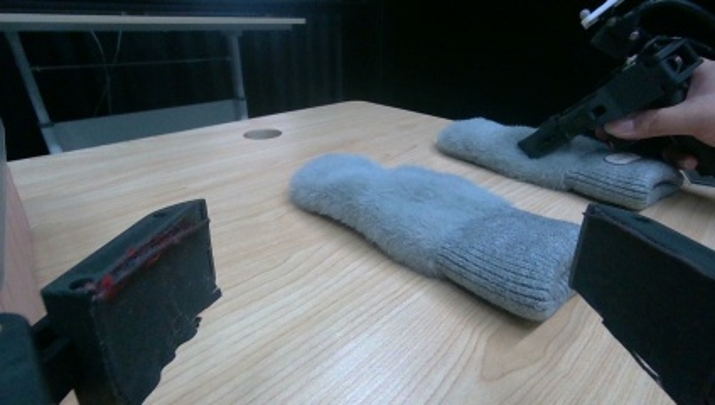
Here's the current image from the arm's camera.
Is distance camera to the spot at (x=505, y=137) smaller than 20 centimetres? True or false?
false
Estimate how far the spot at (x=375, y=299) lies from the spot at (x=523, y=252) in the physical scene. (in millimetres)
79
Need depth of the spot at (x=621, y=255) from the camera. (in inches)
2.9
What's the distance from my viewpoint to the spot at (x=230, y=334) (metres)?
0.173
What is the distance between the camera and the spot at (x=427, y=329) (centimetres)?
17.7
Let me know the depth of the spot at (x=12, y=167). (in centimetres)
36.9
